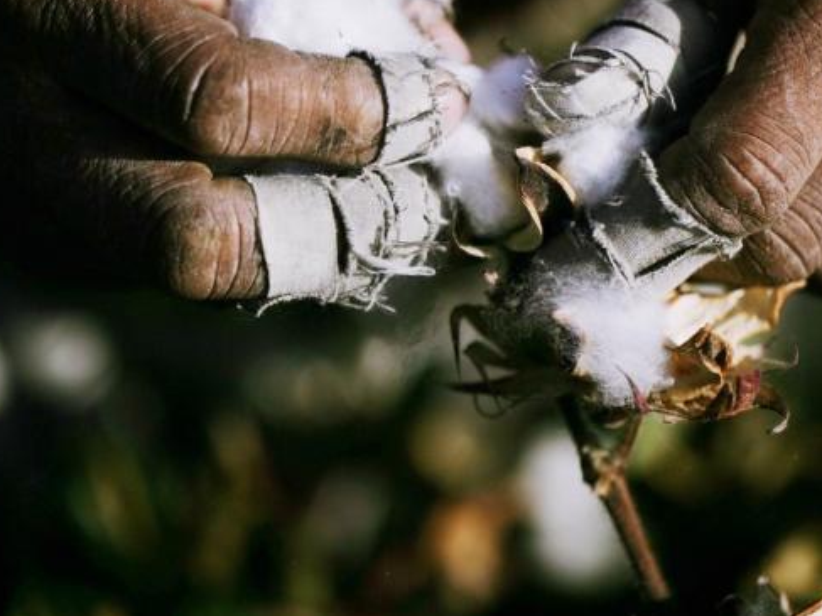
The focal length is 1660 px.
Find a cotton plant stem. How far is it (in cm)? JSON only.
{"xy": [616, 495], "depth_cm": 31.3}
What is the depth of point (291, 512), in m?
0.454
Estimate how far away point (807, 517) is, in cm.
40.9
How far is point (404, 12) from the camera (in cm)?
31.8
